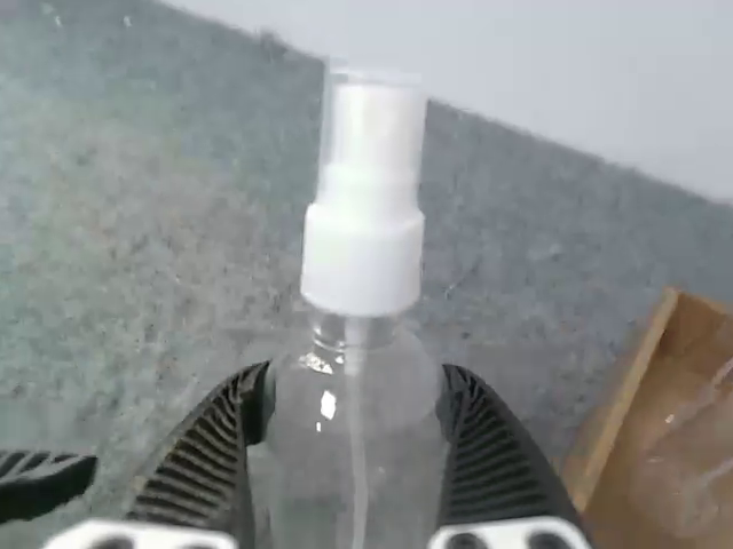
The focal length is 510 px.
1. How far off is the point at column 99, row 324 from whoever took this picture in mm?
319
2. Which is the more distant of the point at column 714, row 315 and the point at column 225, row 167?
point at column 225, row 167
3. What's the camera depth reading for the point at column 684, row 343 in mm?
295
